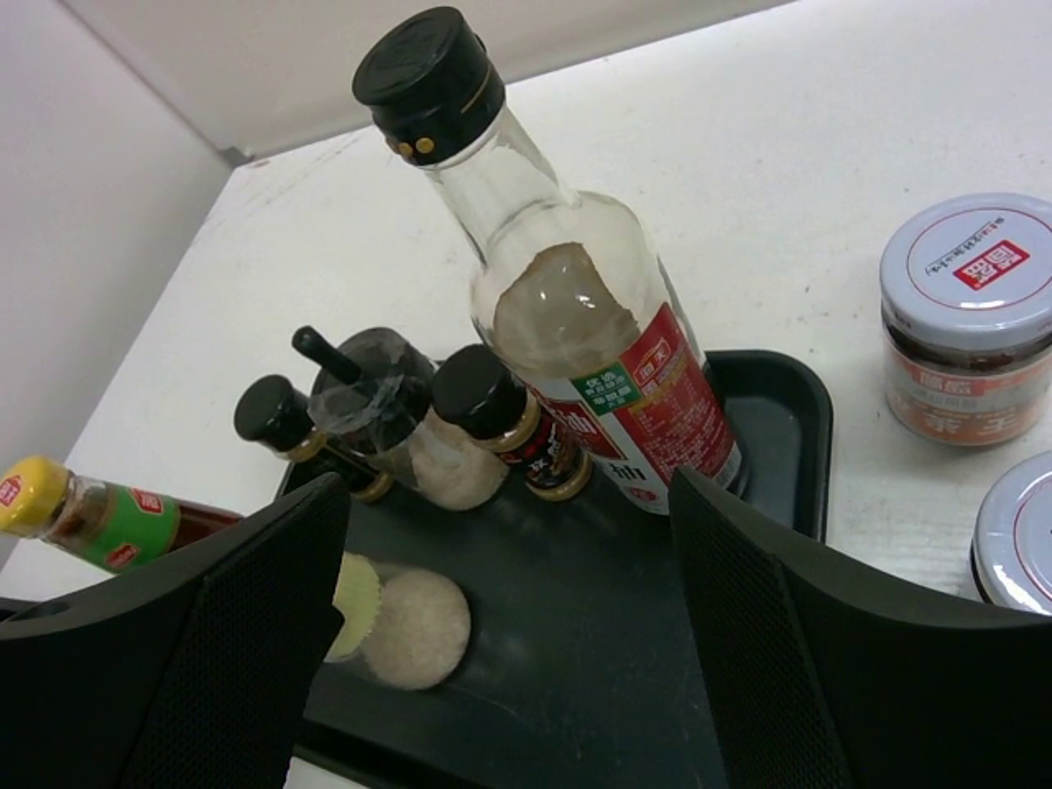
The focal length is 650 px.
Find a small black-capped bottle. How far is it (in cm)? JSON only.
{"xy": [477, 393], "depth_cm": 28.6}
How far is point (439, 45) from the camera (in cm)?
14.2
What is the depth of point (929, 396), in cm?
25.8
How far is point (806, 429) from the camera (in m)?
0.314
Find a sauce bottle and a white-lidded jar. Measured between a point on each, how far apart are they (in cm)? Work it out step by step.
Sauce bottle: at (576, 304), depth ≈ 19.1 cm
White-lidded jar: at (965, 270), depth ≈ 22.3 cm
Difference across the image ≈ 14.0 cm
Depth difference = 22.3 - 19.1 = 3.2 cm
Straight-line distance = √(difference across the image² + depth difference²) = √(14.0² + 3.2²) = 14.4 cm
